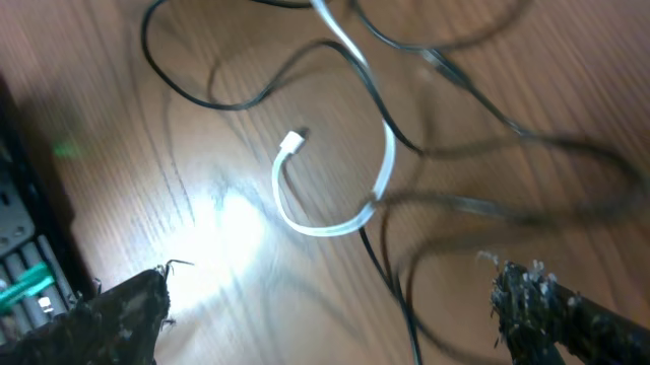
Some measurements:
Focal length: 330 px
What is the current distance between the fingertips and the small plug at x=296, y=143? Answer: ~0.213 meters
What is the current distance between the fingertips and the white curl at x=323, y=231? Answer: ~0.192 meters
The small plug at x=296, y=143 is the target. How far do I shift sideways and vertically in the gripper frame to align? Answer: left: 0.025 meters; down: 0.021 meters
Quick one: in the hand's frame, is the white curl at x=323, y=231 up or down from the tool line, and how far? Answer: down: 0.088 meters
